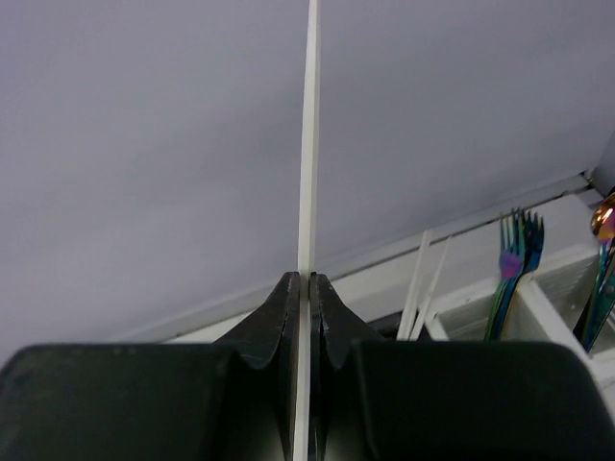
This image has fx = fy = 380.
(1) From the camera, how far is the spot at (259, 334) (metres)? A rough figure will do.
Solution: 0.09
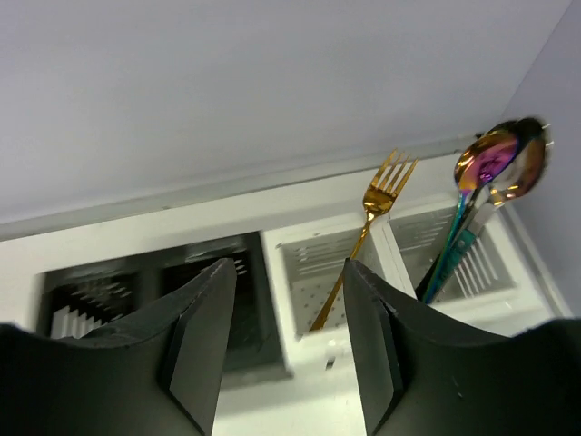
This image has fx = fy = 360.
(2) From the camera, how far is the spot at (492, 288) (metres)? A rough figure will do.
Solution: 0.29
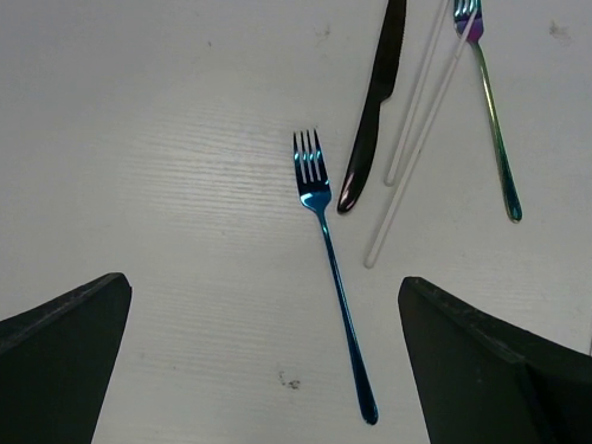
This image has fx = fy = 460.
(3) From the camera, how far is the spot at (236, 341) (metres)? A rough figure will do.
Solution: 0.32
